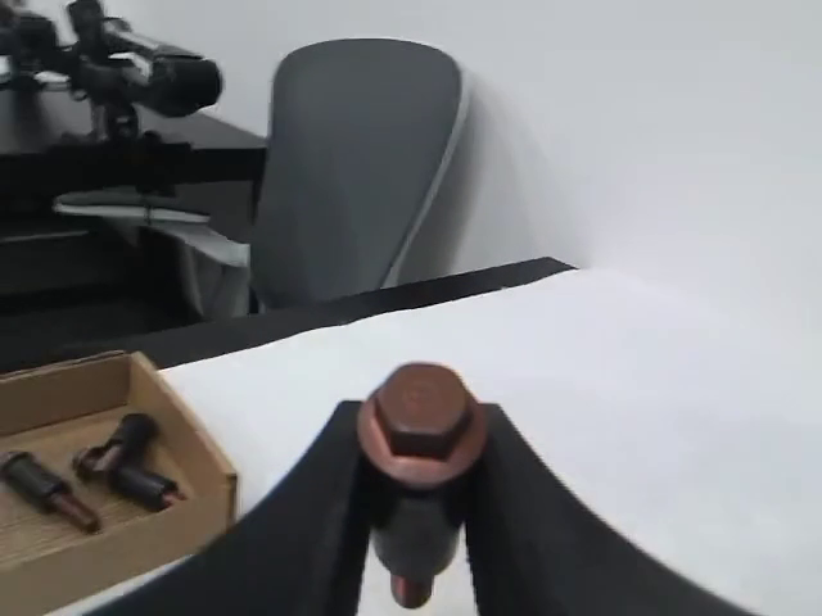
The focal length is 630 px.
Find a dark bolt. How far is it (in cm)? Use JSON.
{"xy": [420, 404], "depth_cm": 9.7}
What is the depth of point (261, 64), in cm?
139.0
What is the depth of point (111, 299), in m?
2.020
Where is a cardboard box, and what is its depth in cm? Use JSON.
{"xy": [61, 410], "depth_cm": 40.7}
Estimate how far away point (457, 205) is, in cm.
101.1
